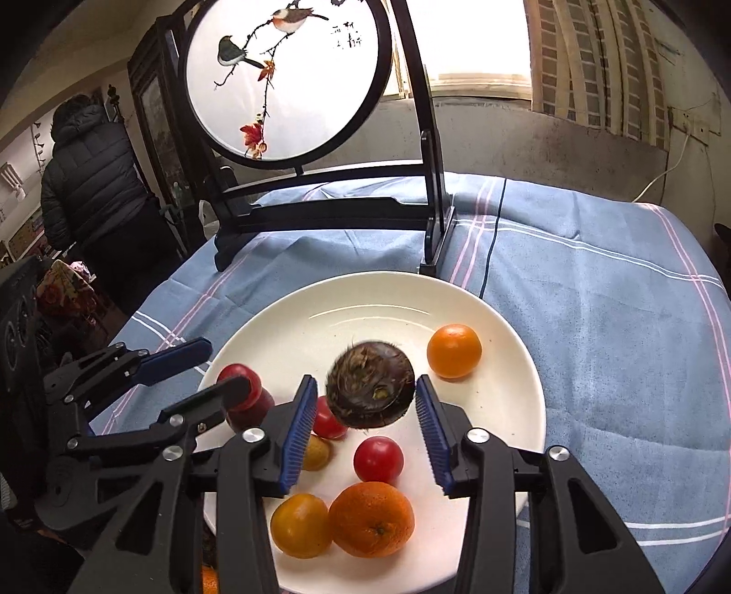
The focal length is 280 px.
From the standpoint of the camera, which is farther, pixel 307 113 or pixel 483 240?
pixel 483 240

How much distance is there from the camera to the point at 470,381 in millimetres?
190

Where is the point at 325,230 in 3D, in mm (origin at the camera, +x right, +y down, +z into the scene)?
(-62, -119, 404)

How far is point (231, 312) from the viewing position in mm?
318

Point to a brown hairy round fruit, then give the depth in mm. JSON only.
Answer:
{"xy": [371, 391], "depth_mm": 114}

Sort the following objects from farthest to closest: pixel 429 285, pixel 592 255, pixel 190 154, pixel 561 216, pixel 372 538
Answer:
pixel 190 154
pixel 561 216
pixel 592 255
pixel 429 285
pixel 372 538

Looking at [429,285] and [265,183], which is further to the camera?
[265,183]

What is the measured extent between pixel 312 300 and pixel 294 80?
0.252 meters

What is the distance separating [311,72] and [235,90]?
110mm

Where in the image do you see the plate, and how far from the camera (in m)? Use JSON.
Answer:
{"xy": [503, 411], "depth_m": 0.162}

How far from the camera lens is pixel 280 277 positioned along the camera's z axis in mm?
349

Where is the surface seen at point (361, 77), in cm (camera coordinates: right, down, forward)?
(-0.6, -23.8, 21.4)

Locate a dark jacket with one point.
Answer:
(96,183)

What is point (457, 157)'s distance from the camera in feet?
2.745

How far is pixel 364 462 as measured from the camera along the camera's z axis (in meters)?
0.145

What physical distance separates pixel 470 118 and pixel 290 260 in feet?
2.574

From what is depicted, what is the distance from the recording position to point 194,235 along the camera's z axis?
4.679 feet

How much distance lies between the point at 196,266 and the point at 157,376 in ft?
1.214

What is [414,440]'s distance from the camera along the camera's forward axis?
172 mm

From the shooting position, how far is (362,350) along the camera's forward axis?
4.79 inches
